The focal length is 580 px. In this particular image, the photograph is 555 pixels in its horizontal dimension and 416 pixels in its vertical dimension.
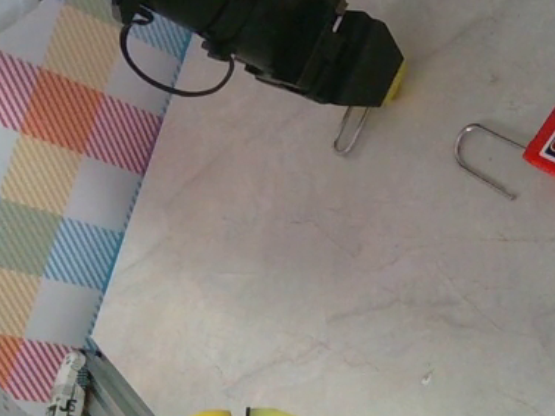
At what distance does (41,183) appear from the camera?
0.737 m

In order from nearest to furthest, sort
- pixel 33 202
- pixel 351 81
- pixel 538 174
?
1. pixel 538 174
2. pixel 351 81
3. pixel 33 202

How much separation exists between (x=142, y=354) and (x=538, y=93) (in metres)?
0.473

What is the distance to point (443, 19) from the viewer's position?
1.383 feet

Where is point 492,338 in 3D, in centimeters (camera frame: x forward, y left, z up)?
(32.2, -11.6, -7.1)

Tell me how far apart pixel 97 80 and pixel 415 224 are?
0.533m

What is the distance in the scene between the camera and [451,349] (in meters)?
0.340

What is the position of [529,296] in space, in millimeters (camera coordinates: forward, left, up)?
(314, -132, -47)

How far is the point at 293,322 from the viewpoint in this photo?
451 mm

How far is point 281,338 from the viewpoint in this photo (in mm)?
455

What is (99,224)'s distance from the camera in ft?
2.583

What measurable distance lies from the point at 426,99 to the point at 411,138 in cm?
2.9

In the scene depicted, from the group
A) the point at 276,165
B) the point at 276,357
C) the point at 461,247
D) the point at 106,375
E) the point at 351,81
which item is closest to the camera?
the point at 461,247

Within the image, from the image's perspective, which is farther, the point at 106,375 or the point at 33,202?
the point at 33,202

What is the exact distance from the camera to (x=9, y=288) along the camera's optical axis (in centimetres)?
73.0

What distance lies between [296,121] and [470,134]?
0.187 metres

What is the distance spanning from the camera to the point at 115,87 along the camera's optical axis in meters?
0.776

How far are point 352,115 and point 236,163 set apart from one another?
6.28 inches

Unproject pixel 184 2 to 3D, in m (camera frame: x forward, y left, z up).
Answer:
(0.335, 0.054, 0.119)

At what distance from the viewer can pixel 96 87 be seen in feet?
2.499

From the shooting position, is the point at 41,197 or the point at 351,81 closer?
the point at 351,81

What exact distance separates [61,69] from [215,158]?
0.269 metres

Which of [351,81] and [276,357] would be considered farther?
[276,357]
